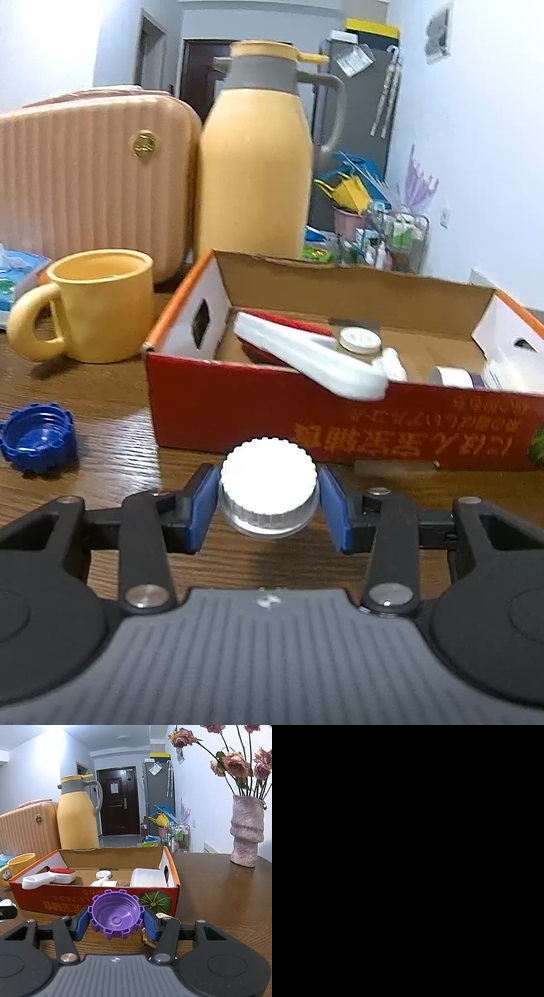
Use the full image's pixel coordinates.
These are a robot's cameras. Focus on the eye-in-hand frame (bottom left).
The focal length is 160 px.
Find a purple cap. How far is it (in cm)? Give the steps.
Position in the image: (116, 916)
Opposite edges: (89, 915), (143, 913)
Span in the image = √((143 - 89)² + (915 - 913)²) = 54 px
Real span ≈ 4.6 cm
Distance from the camera = focal length × real span / span in the image = 160 × 4.6 / 54 = 13.6 cm
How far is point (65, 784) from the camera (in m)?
0.457
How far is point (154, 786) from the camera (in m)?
2.559
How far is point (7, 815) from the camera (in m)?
0.491
